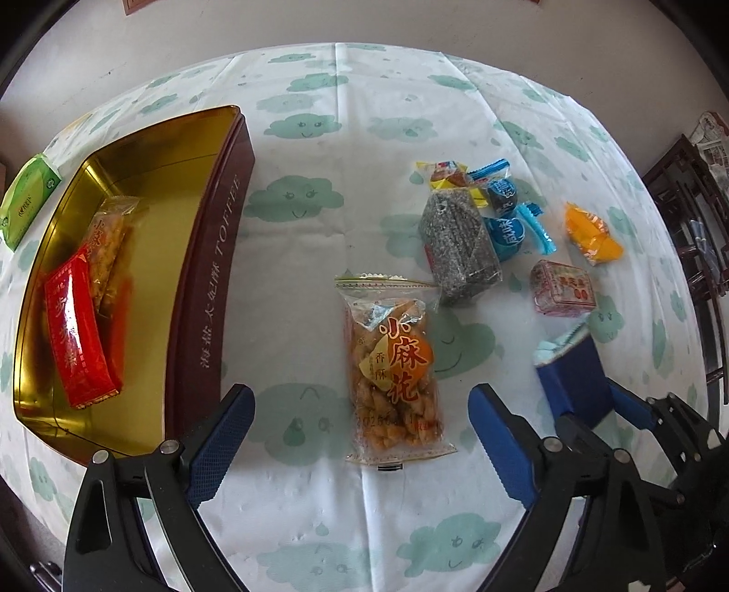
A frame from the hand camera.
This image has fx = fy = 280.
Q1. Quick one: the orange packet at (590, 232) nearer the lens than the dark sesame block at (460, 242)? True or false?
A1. false

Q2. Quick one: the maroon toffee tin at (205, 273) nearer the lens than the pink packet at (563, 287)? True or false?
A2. true

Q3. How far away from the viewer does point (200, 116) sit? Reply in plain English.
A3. The estimated depth of point (200, 116) from the camera is 14.5 cm.

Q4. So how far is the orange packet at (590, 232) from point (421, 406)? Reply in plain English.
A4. The estimated distance from point (421, 406) to the orange packet at (590, 232) is 19.0 cm.

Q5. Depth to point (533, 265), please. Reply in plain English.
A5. Point (533, 265) lies at roughly 17.6 cm from the camera.

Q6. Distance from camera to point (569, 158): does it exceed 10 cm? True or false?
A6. true

